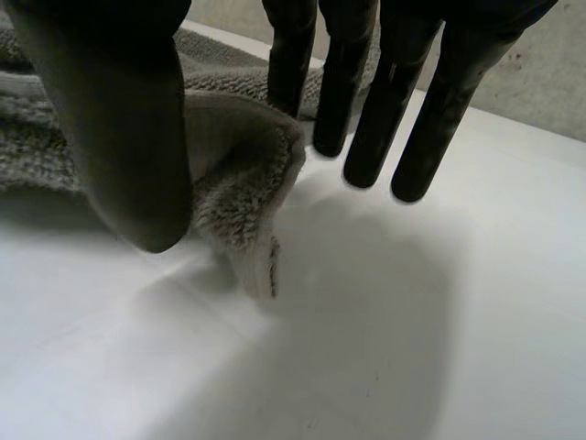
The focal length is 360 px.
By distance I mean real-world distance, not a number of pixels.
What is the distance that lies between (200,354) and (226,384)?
0.041 ft

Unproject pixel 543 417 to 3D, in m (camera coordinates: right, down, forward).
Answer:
(0.079, 0.062, 0.111)

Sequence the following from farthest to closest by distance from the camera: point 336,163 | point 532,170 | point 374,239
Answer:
point 532,170 → point 336,163 → point 374,239

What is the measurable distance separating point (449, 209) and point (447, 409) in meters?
0.14

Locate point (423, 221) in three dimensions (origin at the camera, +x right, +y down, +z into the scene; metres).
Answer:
(0.074, 0.002, 0.200)

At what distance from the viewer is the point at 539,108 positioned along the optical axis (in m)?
0.49

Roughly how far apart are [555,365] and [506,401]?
3.2cm

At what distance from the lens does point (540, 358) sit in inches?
5.14

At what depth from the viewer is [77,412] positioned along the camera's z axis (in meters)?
0.09

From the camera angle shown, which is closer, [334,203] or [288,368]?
[288,368]

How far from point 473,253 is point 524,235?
2.03 inches

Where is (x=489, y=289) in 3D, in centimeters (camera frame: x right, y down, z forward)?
(8.9, 3.2, 16.0)

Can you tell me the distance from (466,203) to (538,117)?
1.217 feet

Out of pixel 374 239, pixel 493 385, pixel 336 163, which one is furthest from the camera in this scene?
pixel 336 163

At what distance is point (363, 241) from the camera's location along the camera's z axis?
171 mm

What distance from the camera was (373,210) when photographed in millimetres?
199

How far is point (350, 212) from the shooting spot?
0.19m

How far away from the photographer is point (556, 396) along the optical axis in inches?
4.67

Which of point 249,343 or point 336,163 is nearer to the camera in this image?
point 249,343

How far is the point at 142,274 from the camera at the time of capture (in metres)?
0.13

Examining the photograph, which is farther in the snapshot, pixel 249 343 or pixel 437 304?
pixel 437 304

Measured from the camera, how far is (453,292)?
15.3 centimetres

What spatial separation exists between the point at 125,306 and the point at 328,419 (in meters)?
0.07
